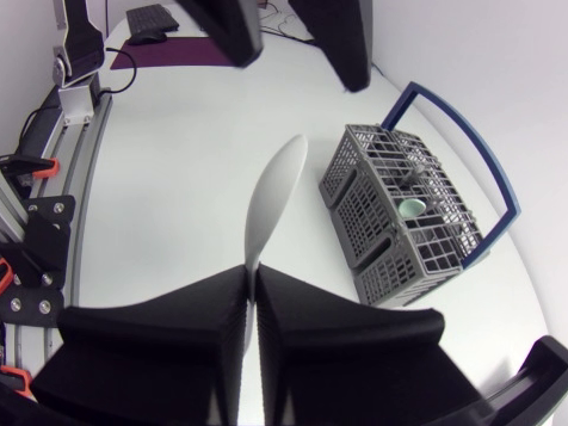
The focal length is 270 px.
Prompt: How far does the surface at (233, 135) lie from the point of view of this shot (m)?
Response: 0.449 metres

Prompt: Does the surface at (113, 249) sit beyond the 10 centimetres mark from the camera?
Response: yep

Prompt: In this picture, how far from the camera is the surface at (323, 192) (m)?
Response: 0.406 metres

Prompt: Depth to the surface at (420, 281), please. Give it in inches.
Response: 9.2 inches

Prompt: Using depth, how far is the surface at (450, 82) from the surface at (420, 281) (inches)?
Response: 28.9 inches

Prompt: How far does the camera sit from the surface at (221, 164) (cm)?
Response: 40.3 centimetres

